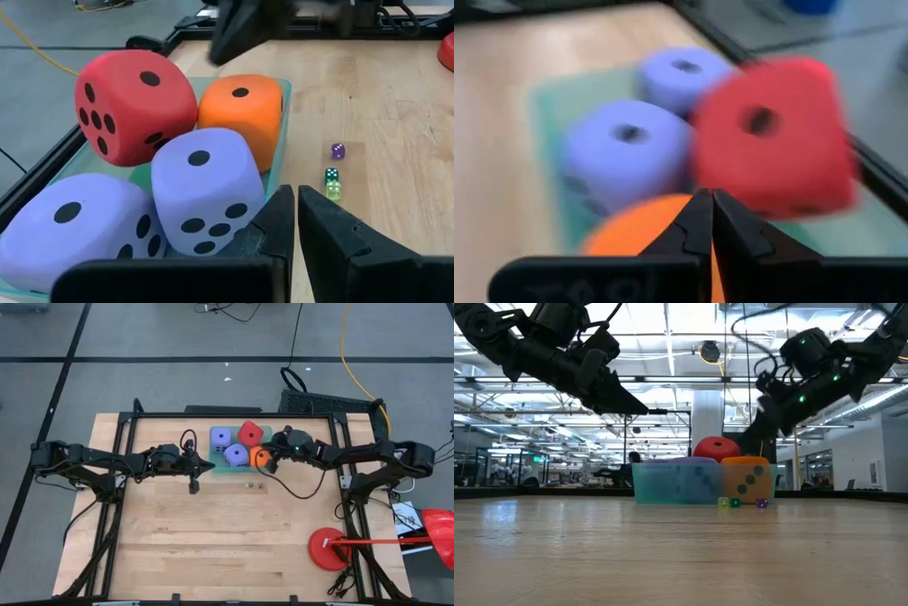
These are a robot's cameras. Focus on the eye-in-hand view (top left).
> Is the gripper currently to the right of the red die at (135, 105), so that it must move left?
Yes
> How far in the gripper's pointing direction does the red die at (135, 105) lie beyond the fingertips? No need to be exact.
13 cm ahead.
